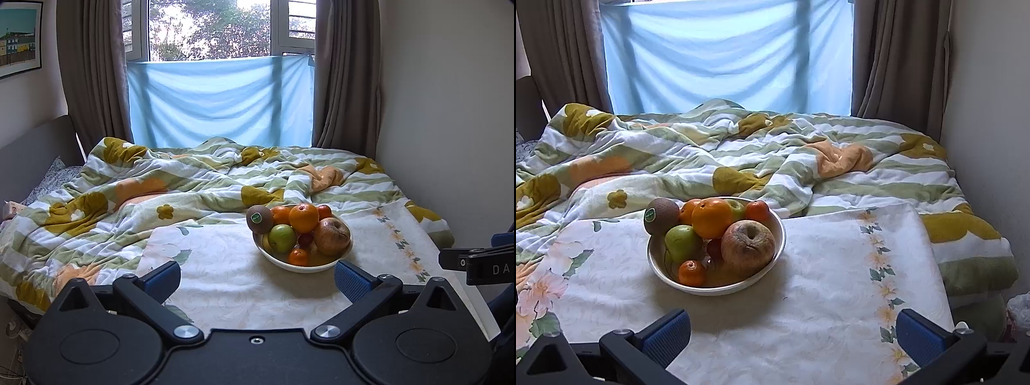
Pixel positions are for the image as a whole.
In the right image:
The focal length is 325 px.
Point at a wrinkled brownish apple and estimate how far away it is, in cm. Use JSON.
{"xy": [748, 246], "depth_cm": 38.5}
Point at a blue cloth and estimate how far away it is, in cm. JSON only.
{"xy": [725, 51], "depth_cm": 137.9}
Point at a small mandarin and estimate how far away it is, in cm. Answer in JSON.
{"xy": [692, 272], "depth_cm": 39.0}
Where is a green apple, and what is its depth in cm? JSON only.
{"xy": [682, 242], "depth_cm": 41.1}
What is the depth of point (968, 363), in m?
0.07
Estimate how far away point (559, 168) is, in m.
0.89
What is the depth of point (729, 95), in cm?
151.8
